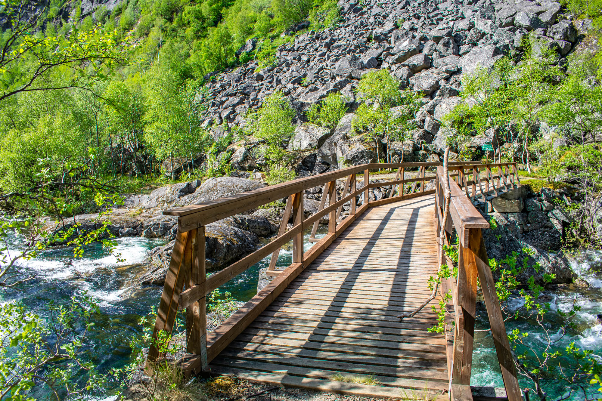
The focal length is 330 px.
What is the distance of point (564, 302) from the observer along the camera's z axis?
9812 mm

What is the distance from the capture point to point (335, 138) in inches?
1100

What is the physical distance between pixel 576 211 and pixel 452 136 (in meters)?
12.1

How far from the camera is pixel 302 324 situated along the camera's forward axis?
10.8 ft

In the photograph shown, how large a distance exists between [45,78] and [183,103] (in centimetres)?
3065

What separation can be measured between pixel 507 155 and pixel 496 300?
27.6 metres

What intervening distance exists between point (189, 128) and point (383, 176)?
18.6m

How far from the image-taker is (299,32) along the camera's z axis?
59.1m

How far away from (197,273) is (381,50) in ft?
147

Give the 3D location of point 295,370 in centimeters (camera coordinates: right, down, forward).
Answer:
(-4, 133, 255)

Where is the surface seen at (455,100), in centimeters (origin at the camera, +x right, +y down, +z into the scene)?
(1407, -911, 2966)

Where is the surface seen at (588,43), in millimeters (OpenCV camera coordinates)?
(26970, -14747, 30578)

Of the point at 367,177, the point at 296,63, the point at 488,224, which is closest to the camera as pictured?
the point at 488,224

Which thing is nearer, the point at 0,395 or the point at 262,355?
the point at 0,395

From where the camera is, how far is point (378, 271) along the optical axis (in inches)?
192

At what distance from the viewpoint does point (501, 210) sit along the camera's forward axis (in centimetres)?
1500

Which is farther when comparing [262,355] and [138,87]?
[138,87]

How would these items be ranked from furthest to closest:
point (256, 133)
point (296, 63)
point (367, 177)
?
point (296, 63), point (256, 133), point (367, 177)

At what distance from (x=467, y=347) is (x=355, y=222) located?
20.7ft

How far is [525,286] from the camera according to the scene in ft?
36.3

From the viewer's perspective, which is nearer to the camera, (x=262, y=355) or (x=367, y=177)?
(x=262, y=355)

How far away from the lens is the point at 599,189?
51.7 ft

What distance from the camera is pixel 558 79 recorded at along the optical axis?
27.0 m
